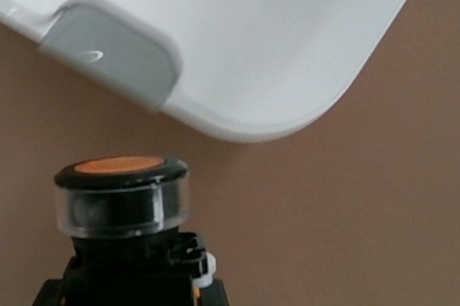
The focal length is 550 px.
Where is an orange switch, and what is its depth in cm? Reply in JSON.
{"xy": [122, 212], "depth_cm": 13.6}
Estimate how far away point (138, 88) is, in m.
0.262
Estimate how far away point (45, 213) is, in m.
0.431
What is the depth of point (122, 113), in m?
0.424
